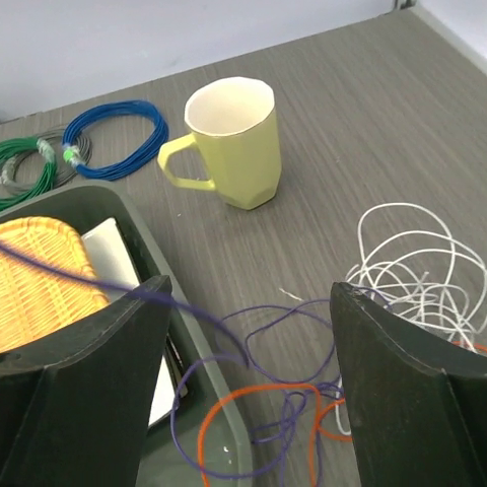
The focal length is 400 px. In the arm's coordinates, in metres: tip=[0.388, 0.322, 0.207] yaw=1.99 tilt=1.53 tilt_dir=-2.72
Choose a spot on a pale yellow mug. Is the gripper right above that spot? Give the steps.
Pale yellow mug: at (230, 119)
Spot straight below the gripper: (280, 420)
Offset right in the picture ≈ -0.036 m
Offset up in the picture ≈ 0.261 m
Picture right, in the arm's axes = (cos(yaw), sin(yaw)) = (cos(1.99), sin(1.99)) = (-0.407, 0.913)
Picture up, in the arm's axes = (-sin(yaw), cos(yaw)) = (-0.913, -0.407)
Move = offset right * picture right + offset up * picture up = -0.036 * (-0.407, 0.913) + 0.261 * (-0.913, -0.407) = (-0.224, -0.139) m
Goal = tip + move = (0.388, 0.322) + (-0.224, -0.139) = (0.164, 0.183) m
Length of the move = sqrt((-0.224)^2 + (-0.139)^2) = 0.264 m
Lined up (within 0.02 m)? 0.264 >= 0.02, so no
